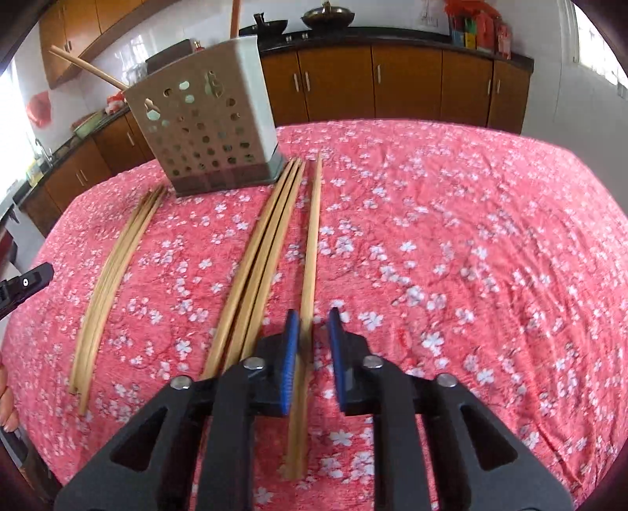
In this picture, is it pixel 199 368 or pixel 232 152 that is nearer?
pixel 199 368

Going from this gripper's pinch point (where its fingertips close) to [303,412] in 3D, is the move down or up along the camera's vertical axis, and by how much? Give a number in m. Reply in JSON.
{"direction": "down", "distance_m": 0.039}

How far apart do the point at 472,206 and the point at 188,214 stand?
263 millimetres

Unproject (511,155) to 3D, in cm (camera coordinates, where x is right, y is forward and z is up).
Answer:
(27.5, 23.1, 13.9)

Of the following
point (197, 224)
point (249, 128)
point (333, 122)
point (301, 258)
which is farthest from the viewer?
point (333, 122)

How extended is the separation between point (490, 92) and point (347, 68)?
3.007ft

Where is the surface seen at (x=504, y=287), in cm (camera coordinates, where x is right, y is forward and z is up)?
(12.5, 12.1, -2.1)

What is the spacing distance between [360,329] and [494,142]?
0.343 m

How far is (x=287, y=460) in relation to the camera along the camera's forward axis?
8.2 cm

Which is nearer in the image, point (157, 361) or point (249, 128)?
point (157, 361)

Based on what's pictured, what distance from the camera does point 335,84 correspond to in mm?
1034

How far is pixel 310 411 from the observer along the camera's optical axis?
99 mm

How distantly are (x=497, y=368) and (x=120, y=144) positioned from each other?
193.9 centimetres

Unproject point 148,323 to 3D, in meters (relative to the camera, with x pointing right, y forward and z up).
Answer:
(-0.119, 0.140, -0.049)

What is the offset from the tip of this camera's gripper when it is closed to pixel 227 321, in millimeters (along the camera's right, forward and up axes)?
(-52, 2, -2)

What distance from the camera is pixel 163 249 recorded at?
187mm

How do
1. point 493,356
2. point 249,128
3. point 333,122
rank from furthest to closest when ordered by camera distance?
point 333,122 → point 249,128 → point 493,356

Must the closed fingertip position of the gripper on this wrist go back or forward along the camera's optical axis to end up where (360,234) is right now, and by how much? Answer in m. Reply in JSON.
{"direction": "forward", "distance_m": 0.038}

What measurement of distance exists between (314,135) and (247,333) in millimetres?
259

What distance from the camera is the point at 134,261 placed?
0.184 metres

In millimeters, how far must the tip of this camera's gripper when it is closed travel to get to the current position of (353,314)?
21

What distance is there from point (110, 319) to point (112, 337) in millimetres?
19

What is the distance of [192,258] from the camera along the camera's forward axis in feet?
0.573

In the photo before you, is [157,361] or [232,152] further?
[232,152]

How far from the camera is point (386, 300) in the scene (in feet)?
0.434

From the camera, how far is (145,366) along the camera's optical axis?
0.119m

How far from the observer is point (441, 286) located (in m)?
0.132
